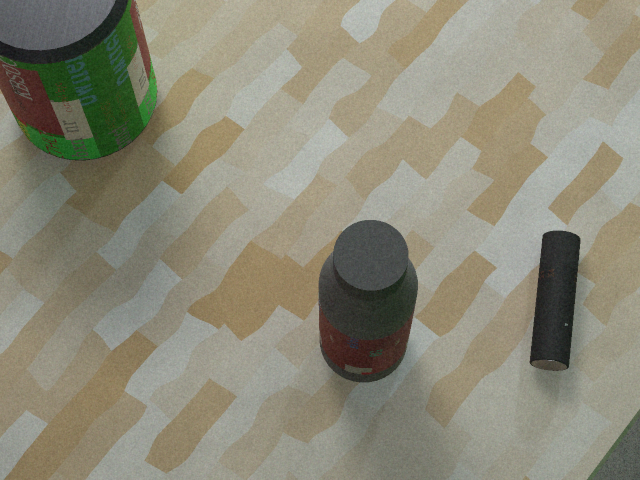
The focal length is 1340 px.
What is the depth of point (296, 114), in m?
0.686
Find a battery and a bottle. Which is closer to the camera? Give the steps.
Battery: at (555, 301), depth ≈ 63.0 cm
Bottle: at (366, 302), depth ≈ 54.3 cm
Comparison: 54.3 < 63.0
Closer to the camera: bottle
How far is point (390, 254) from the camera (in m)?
0.533
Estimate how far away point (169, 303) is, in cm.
65.0
